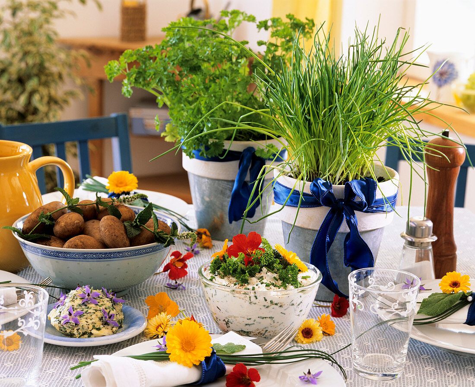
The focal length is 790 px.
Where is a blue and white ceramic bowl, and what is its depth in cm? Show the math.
Pixel: (97, 261)
Edges: (30, 262), (164, 259)
Apparent size = √((164 − 30)² + (262 − 259)²) = 134 px
Actual size ≈ 17.8 cm
Distance from the camera = focal length × actual size ÷ apparent size = 790 × 17.8 ÷ 134 = 104.9 cm
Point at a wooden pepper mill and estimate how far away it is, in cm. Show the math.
Pixel: (442, 199)
Edges: (442, 276), (444, 132)
Apparent size = √((444 − 442)² + (276 − 132)²) = 144 px
Actual size ≈ 21.4 cm
Distance from the camera = focal length × actual size ÷ apparent size = 790 × 21.4 ÷ 144 = 117.4 cm
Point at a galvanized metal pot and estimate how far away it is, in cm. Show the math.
Pixel: (337, 248)
Edges: (293, 251), (397, 191)
Apparent size = √((397 − 293)² + (251 − 191)²) = 120 px
Actual size ≈ 16.6 cm
Distance from the camera = focal length × actual size ÷ apparent size = 790 × 16.6 ÷ 120 = 109.3 cm
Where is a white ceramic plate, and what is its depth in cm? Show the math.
Pixel: (151, 197)
Edges: (43, 194), (187, 203)
Apparent size = √((187 − 43)² + (203 − 194)²) = 144 px
Actual size ≈ 25.8 cm
Distance from the camera = focal length × actual size ÷ apparent size = 790 × 25.8 ÷ 144 = 141.5 cm
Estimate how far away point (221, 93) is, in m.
1.258
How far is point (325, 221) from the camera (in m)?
1.070
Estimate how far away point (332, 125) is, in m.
1.077
